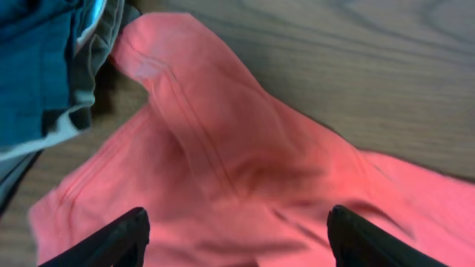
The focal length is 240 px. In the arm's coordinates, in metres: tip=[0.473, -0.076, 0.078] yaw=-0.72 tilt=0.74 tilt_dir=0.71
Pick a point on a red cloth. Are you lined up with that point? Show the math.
Red cloth: at (238, 173)
Spot straight below the gripper: (223, 212)
Error right in the image ≈ 0.010 m
Error up in the image ≈ 0.028 m
Image right, in the arm's axes = (cos(yaw), sin(yaw)) = (cos(-0.72), sin(-0.72)) = (0.752, -0.659)
Image up, in the arm's axes = (-sin(yaw), cos(yaw)) = (0.659, 0.752)
Move = error right × image right + error up × image up = 0.010 × (0.752, -0.659) + 0.028 × (0.659, 0.752) = (0.026, 0.014) m
Target = tip + move = (0.473, -0.076) + (0.026, 0.014) = (0.499, -0.062) m
Length of the move = √(0.026² + 0.014²) = 0.030 m
Lined up (within 0.02 m)? 0.030 ≥ 0.02, so no
